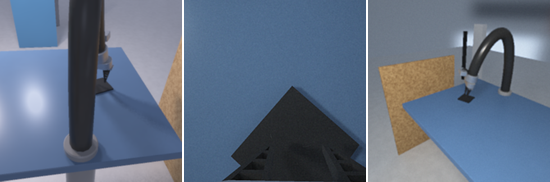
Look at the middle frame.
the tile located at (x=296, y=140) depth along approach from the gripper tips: 14 mm.
